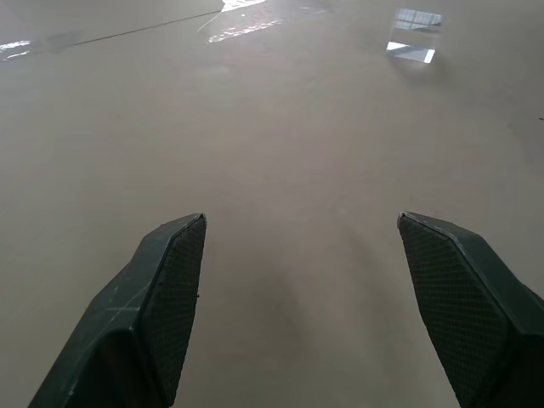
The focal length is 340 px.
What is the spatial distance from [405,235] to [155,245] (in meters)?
0.070

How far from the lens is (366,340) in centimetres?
10.6

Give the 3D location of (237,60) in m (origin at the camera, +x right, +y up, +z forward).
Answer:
(-0.022, 0.094, 0.217)

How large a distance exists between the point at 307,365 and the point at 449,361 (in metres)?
0.041

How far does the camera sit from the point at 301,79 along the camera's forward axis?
0.207 meters

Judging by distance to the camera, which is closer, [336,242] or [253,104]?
[336,242]

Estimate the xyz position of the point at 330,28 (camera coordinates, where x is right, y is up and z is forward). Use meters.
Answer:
(0.044, 0.133, 0.249)

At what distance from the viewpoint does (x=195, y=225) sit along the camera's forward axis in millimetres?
91

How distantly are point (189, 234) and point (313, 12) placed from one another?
24.6 centimetres

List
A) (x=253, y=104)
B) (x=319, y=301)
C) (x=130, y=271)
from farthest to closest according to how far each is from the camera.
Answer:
(x=253, y=104)
(x=319, y=301)
(x=130, y=271)

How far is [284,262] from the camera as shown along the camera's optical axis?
127 mm

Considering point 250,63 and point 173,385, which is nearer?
point 173,385

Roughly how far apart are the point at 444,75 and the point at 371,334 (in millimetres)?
186

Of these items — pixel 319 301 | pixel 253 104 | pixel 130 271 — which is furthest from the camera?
pixel 253 104

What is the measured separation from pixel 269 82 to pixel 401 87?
0.269 feet

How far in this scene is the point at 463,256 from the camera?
0.068m

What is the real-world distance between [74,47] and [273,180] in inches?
7.01

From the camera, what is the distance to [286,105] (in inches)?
7.51

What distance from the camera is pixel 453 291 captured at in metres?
0.070

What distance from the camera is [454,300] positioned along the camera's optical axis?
7.0 cm

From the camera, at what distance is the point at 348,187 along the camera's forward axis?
0.153m

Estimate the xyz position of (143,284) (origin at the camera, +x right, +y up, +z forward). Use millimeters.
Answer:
(-24, -15, 62)
